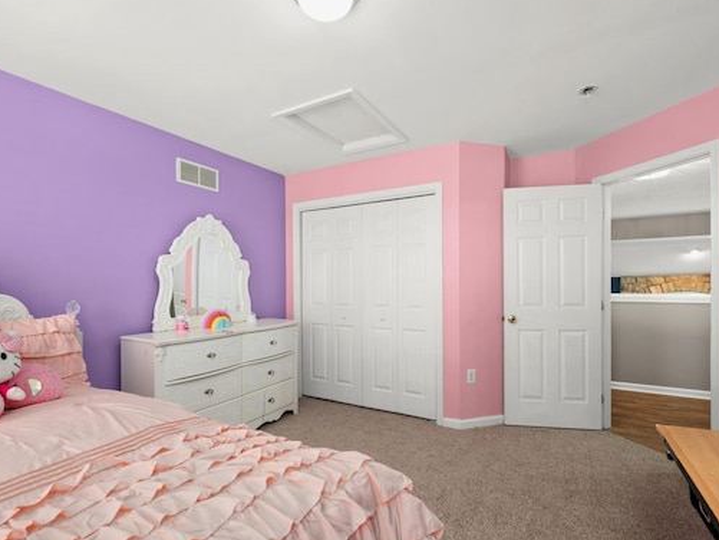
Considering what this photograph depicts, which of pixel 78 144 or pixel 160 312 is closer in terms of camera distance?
pixel 78 144

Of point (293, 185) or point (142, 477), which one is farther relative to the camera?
point (293, 185)

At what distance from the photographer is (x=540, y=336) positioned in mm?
3143

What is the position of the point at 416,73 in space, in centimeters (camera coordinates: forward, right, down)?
(221, 33, -114)

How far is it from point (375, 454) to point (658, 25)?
2914 millimetres

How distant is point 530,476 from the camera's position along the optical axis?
225cm

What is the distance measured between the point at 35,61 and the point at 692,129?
398 centimetres

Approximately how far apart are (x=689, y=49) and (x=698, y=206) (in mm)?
3491

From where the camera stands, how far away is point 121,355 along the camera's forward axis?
2.55 meters

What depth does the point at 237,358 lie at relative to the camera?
2.84 metres

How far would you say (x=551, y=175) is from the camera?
3.52 metres

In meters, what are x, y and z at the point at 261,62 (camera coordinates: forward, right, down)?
(2.09, -0.54, -1.14)

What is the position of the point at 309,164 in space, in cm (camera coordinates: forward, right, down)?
(379, -51, -106)

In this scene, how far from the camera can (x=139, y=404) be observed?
1.47 meters

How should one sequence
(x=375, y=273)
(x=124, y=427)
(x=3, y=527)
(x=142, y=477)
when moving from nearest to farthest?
(x=3, y=527)
(x=142, y=477)
(x=124, y=427)
(x=375, y=273)

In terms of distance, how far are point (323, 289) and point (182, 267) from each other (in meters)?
1.42

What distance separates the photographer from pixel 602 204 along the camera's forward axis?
3.06 metres

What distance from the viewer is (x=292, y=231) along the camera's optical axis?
13.4ft

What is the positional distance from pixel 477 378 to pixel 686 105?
2424 millimetres

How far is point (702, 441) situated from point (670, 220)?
4.57m

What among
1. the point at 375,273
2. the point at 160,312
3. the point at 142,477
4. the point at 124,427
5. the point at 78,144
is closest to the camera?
the point at 142,477

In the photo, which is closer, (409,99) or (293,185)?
(409,99)

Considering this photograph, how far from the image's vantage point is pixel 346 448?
2.67 m
